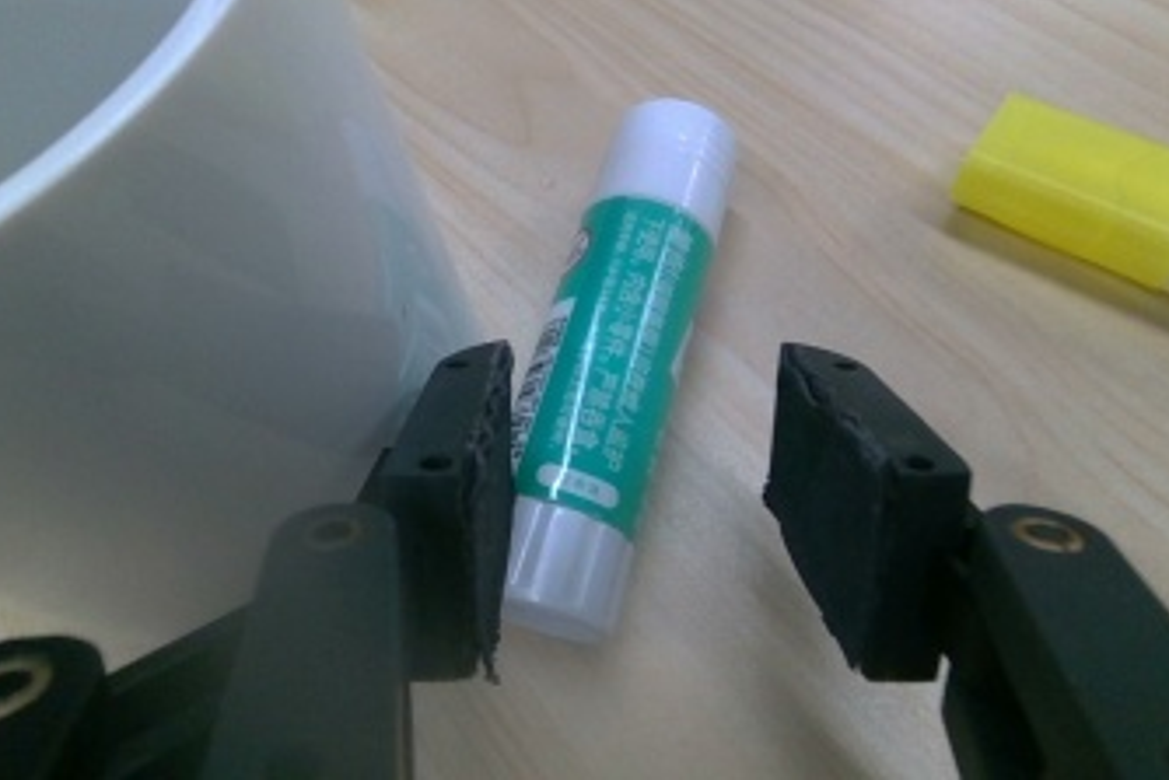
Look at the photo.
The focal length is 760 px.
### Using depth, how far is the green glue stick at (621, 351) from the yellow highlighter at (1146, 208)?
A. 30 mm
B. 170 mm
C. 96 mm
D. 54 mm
C.

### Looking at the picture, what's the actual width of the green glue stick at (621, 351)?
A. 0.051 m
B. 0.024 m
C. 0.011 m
B.

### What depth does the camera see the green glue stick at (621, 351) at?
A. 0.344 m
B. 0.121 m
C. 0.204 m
B.

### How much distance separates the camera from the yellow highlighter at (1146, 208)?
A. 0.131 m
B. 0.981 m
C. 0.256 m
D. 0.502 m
A.

